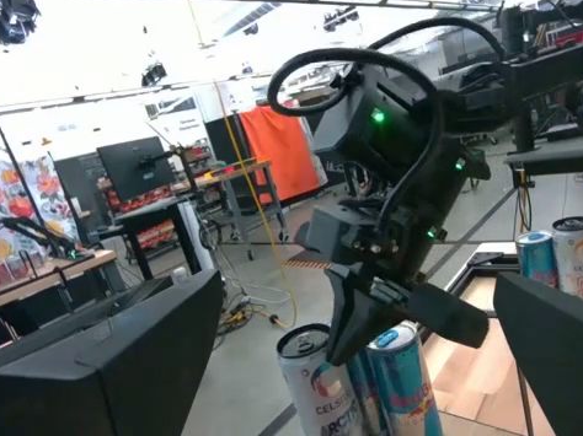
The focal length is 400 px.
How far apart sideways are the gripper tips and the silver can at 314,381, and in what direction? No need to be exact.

Left: 19 mm

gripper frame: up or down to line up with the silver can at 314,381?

Down

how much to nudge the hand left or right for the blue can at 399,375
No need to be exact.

Right: 57 mm

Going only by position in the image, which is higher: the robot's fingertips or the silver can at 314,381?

The robot's fingertips

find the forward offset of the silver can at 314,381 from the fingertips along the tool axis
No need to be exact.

181 mm

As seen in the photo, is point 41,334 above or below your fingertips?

Below

